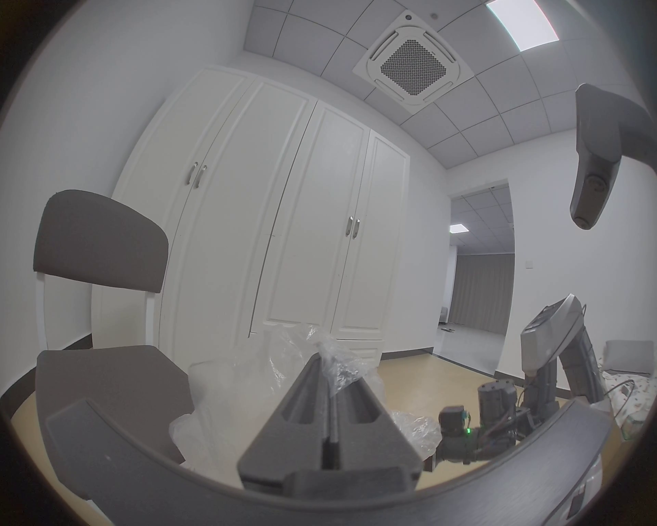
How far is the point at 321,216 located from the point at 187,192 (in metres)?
0.623

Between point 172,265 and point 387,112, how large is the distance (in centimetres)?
266.7

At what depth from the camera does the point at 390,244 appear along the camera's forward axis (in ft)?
3.475

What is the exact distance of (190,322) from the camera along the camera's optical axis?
606 mm

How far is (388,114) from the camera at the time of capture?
1797 millimetres

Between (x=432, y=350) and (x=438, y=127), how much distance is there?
3.087m

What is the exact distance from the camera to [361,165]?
0.967 m

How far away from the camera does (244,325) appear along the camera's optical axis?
0.706 m

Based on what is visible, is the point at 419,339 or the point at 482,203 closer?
the point at 419,339

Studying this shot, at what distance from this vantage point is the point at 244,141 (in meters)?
0.686

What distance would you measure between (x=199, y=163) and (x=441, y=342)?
13.490 feet

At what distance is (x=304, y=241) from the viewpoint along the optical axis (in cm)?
82.4

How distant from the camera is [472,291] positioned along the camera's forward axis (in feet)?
16.096

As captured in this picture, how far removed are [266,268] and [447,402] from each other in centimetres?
158.1

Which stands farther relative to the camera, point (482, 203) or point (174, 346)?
point (482, 203)

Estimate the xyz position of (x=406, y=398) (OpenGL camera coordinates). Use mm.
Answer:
(579, -987, -1048)

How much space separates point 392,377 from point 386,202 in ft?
4.810

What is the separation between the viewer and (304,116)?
807mm

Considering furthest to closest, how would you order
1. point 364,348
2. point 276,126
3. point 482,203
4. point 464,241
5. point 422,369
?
1. point 464,241
2. point 482,203
3. point 422,369
4. point 364,348
5. point 276,126

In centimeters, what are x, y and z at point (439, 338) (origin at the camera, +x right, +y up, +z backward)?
(240.7, -160.1, -326.2)

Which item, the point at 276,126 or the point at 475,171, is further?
the point at 475,171

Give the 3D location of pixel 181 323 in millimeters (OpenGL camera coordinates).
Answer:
(-614, -249, -588)

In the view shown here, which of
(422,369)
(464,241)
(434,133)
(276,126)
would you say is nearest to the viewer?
(276,126)
